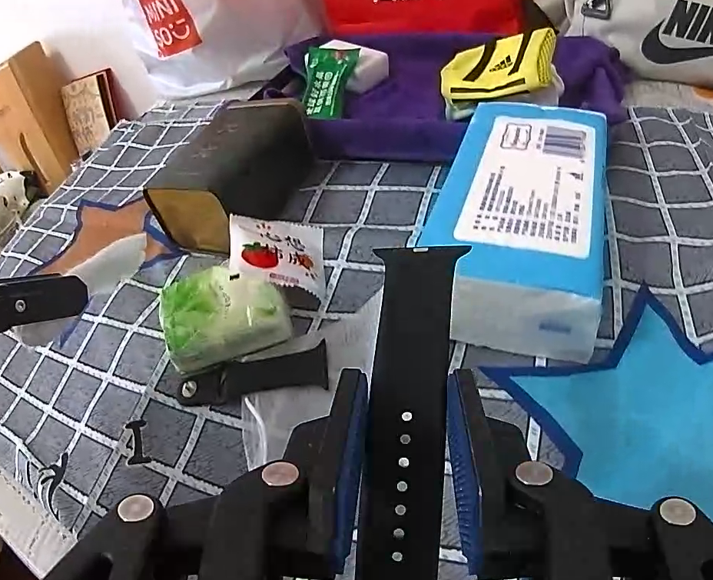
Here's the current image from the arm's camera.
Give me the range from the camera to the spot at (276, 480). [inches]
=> 3.2in.
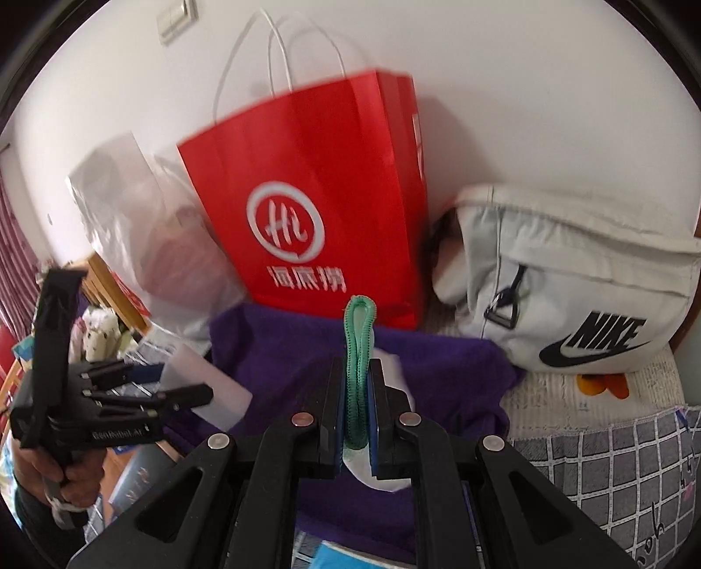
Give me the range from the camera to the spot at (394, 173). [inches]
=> 7.2in.
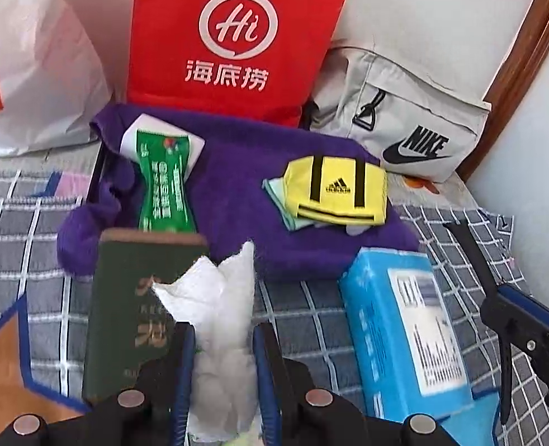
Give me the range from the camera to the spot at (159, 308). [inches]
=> 7.7in.
